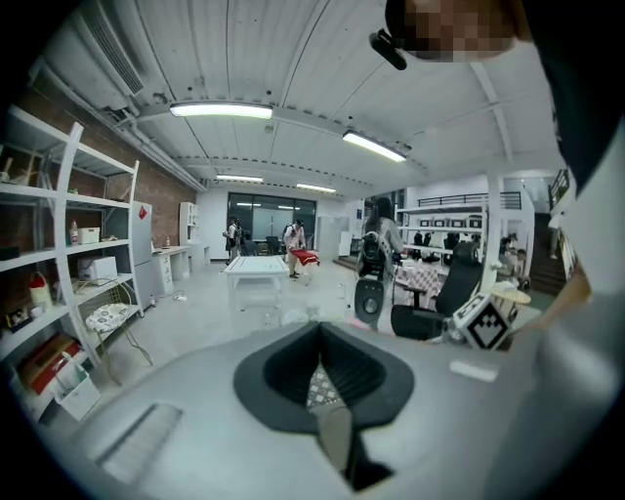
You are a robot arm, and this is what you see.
From the lens, the spot at (200, 241) is about 4.34 metres away.
The range from the camera to the spot at (187, 282) is 2.56 metres.
The direct distance between the spot at (449, 220) and the spot at (337, 182) works out to 3.12 metres.
The Euclidean distance from the spot at (187, 282) to the spot at (300, 170) measures 3.84 metres.
From where the picture was taken, the spot at (300, 170) is about 3.64 metres away.
Checking the spot at (412, 254) against the spot at (449, 220), the farther from the camera turns out to be the spot at (412, 254).
The picture puts the spot at (337, 182) at a depth of 4.20 metres.
